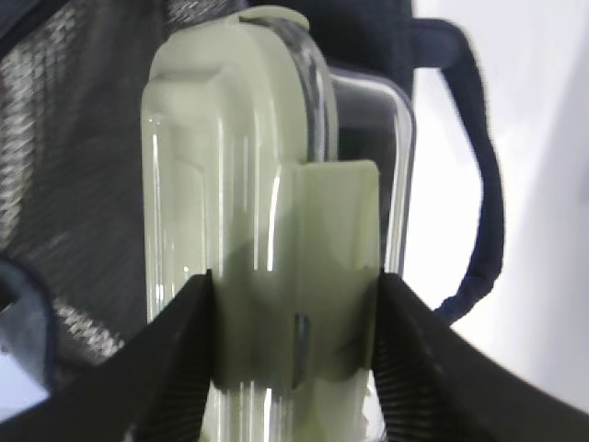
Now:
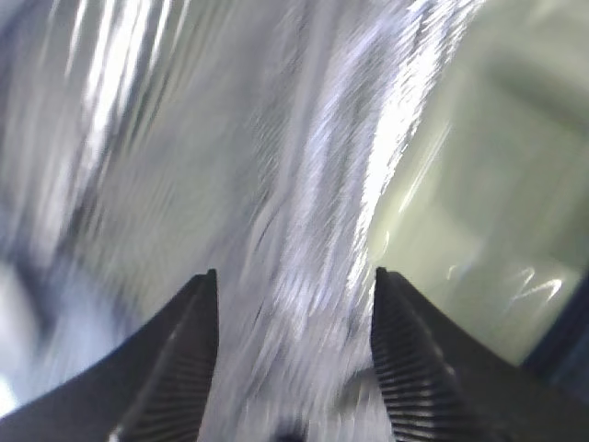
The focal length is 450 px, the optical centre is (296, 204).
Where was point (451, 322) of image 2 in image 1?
on the gripper
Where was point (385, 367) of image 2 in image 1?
on the gripper
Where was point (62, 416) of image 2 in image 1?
on the gripper
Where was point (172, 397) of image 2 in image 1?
on the gripper
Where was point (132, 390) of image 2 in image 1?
on the gripper
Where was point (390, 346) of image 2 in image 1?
on the gripper
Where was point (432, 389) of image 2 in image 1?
on the gripper
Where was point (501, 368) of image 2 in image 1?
on the gripper
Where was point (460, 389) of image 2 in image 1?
on the gripper
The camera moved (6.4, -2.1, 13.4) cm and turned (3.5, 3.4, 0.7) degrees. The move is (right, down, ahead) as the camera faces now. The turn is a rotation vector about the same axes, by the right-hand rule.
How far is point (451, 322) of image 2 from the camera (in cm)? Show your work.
Same point in image 1: it moves with the camera, so can't triangulate
Depth ≈ 9.0 cm
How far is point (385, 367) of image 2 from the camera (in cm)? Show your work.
Same point in image 1: it moves with the camera, so can't triangulate
Depth ≈ 10.7 cm
